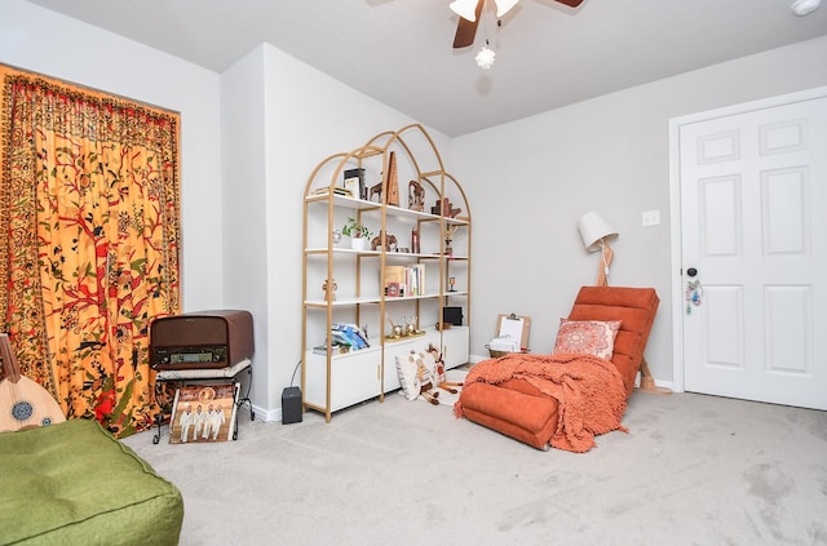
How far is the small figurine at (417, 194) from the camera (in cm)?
356.8
